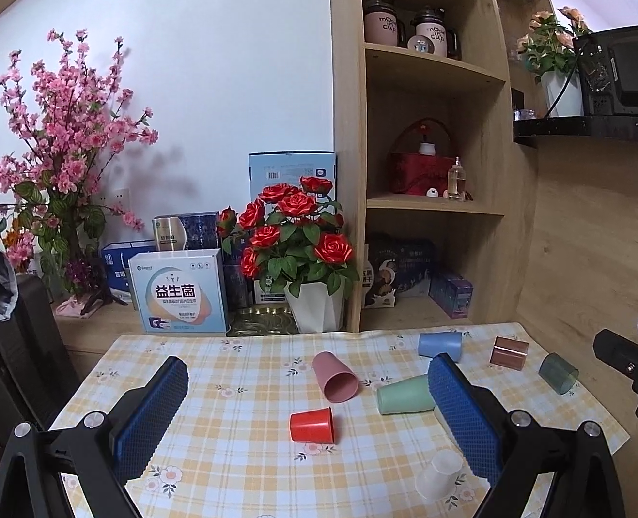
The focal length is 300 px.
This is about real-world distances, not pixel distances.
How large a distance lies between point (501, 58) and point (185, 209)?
1149 millimetres

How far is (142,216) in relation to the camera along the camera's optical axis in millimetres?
984

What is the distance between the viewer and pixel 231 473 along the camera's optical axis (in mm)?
361

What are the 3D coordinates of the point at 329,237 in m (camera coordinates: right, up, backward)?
(0.023, 0.046, -0.642)

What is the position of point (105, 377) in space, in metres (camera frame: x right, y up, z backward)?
(-0.504, -0.278, -0.531)

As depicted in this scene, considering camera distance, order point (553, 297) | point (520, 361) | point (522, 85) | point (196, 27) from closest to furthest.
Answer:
1. point (520, 361)
2. point (553, 297)
3. point (196, 27)
4. point (522, 85)

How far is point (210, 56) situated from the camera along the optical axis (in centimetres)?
83.0

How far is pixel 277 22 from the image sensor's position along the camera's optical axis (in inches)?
32.04

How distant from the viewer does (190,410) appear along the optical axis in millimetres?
488

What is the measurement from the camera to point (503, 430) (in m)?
0.062

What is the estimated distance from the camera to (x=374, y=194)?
0.836m

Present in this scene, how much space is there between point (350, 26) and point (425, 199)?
19.51 inches

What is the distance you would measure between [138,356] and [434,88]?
117.3cm

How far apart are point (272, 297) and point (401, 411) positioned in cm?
62.9

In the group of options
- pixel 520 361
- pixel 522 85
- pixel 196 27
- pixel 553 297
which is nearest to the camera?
pixel 520 361

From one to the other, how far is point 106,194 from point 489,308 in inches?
55.71

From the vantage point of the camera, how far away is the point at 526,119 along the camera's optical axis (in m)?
0.573

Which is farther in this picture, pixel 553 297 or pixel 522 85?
pixel 522 85

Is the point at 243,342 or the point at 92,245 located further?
the point at 92,245

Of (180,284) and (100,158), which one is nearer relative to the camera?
(180,284)

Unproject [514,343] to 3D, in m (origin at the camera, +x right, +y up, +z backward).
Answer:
(0.483, -0.202, -0.598)

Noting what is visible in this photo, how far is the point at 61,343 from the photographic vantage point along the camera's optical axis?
0.651 m

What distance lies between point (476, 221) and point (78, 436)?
992 millimetres
